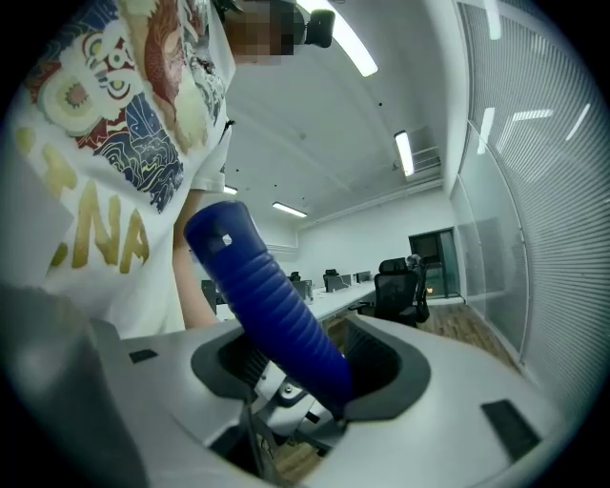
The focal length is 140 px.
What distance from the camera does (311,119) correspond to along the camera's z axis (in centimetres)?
212.9

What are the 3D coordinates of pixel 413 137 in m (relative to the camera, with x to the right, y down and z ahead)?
(2.323, -2.366, 2.333)

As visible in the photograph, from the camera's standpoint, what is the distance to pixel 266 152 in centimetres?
276.5

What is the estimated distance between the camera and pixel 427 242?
3.29 m

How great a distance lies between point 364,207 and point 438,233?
229.1 cm

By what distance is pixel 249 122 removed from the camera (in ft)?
6.62

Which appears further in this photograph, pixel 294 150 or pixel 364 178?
pixel 364 178

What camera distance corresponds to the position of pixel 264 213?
5.08 meters

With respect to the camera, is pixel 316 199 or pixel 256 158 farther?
pixel 316 199

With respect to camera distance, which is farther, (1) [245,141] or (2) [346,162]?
(2) [346,162]

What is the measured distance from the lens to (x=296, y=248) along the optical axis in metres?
6.07

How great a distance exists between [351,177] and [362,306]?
3435 millimetres

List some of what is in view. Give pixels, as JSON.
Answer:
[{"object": "blue grip", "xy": [275, 306]}]

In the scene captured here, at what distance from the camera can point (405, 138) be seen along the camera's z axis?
170.5 cm

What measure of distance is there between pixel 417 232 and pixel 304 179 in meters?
3.41

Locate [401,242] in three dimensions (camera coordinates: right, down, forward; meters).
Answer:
(2.593, -0.034, 3.602)

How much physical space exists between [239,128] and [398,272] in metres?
3.45

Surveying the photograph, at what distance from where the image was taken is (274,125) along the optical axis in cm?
216.4
